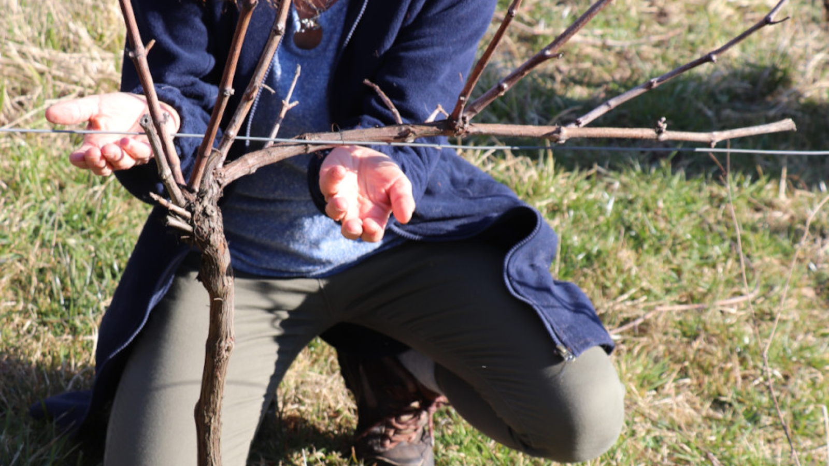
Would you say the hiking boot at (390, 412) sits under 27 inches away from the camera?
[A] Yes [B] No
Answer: [B]
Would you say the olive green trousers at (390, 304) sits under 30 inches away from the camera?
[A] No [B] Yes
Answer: [A]
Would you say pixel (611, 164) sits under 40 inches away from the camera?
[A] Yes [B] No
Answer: [B]
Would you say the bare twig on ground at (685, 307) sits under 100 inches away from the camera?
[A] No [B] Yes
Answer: [B]
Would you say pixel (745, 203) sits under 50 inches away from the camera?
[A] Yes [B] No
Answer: [B]
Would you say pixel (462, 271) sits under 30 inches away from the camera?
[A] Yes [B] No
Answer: [B]
